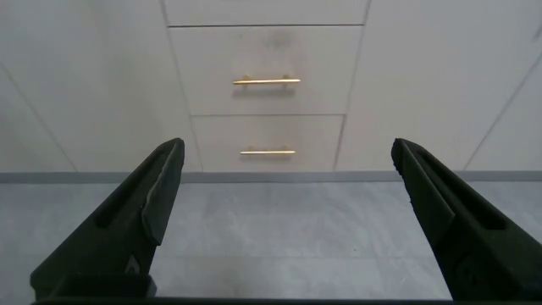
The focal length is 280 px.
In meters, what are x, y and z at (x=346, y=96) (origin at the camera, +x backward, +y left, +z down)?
(-0.674, -0.186, -0.136)

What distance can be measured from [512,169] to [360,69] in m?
0.67

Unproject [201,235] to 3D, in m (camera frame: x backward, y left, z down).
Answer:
(-0.805, 0.196, 0.241)

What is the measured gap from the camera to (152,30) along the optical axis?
1.860ft

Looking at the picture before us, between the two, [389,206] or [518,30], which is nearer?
[518,30]

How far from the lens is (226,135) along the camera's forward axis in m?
0.75

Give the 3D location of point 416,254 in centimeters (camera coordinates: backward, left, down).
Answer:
(-79.1, -41.7, 29.1)

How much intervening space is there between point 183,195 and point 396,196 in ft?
2.33

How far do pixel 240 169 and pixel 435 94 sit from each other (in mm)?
553

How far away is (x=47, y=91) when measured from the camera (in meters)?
0.66

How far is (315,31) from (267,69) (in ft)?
0.42

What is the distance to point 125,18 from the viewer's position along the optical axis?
55.1 cm

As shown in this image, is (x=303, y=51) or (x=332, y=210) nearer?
(x=303, y=51)

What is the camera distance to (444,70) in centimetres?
63.8

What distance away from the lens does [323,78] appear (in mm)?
640

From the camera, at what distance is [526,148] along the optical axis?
823 mm

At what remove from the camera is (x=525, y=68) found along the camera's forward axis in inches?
25.19

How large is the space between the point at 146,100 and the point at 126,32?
0.16 meters

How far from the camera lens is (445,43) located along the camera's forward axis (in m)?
0.59

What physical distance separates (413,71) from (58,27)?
76.6 cm
